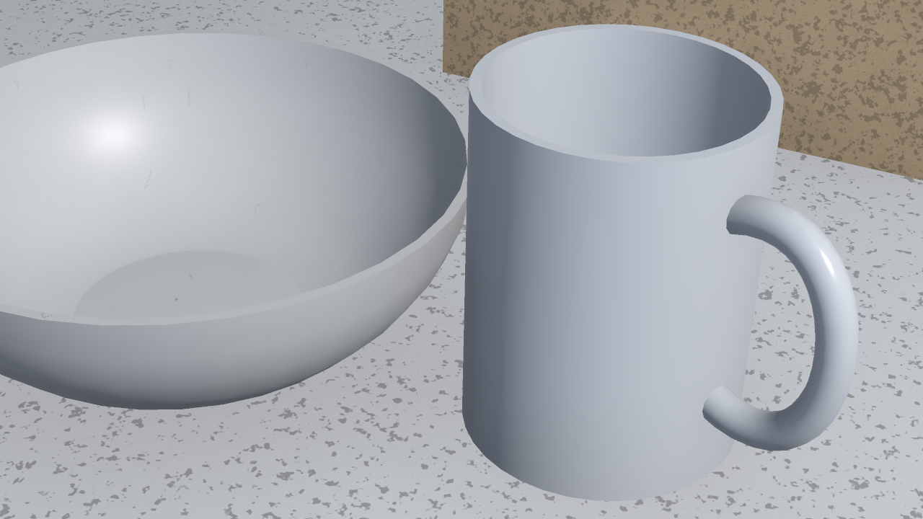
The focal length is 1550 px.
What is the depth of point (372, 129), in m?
0.501
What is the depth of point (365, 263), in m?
0.481
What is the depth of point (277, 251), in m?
0.498
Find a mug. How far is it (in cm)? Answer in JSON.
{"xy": [631, 262], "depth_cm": 36.7}
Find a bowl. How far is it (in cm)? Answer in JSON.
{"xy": [214, 212], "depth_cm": 51.1}
